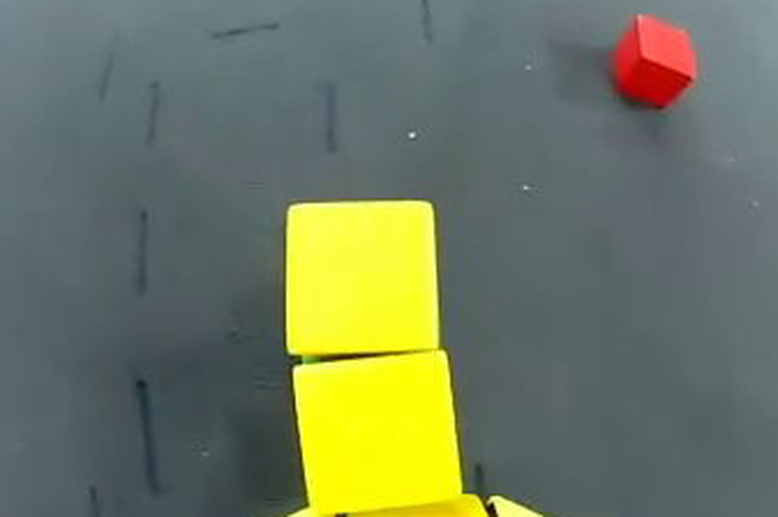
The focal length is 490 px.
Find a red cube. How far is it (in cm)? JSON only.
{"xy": [654, 61], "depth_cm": 17.6}
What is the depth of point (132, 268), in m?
0.178
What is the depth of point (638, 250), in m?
0.196
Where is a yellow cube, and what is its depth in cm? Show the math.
Location: (361, 257)
Edge pixels: (362, 201), (362, 354)
Size in the image = 354 − 201 = 153 px
Real size ≈ 3.1 cm
Depth = focal length × real size ÷ size in the image = 490 × 3.1 ÷ 153 = 9.9 cm
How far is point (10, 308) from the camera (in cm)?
17.0
